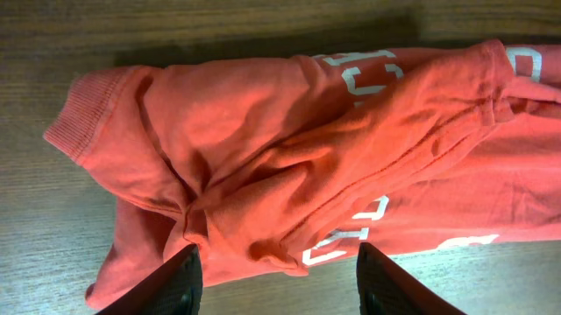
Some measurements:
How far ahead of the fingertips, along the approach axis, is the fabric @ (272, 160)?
about 2.8in

